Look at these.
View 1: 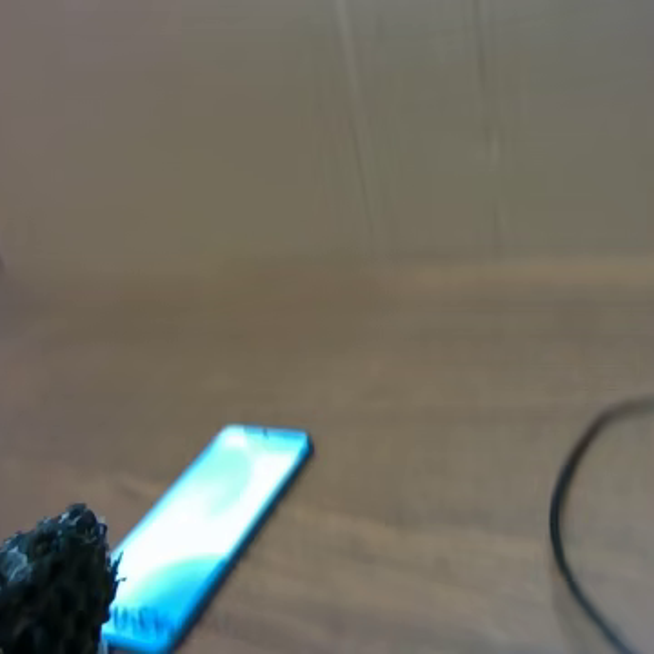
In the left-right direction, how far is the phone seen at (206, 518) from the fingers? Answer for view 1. 12.1 cm left.
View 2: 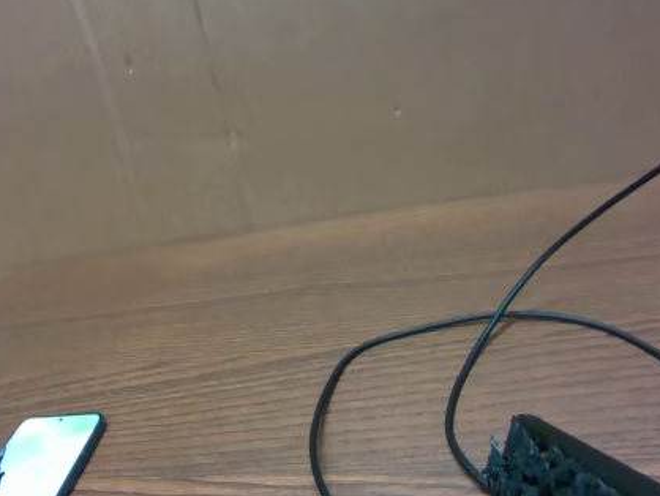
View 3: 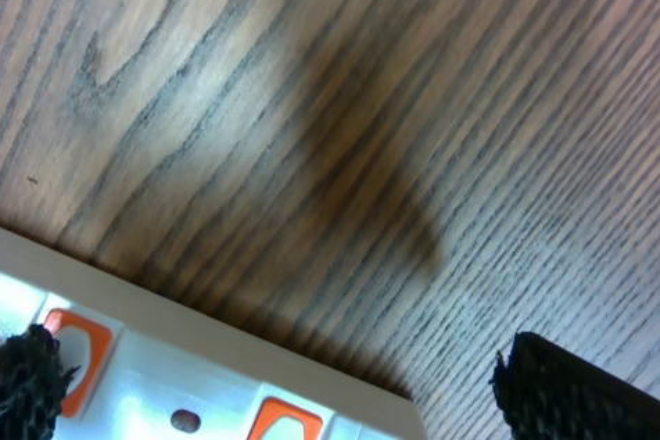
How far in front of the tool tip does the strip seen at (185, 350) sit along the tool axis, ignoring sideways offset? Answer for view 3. 0.8 cm.
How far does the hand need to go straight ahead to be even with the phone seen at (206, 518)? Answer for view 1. 19.6 cm.
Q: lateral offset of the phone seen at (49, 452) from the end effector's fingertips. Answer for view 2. 15.0 cm left.
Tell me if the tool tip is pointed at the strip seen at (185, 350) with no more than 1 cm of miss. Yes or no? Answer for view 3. No.
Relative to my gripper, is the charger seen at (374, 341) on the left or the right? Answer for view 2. Right.
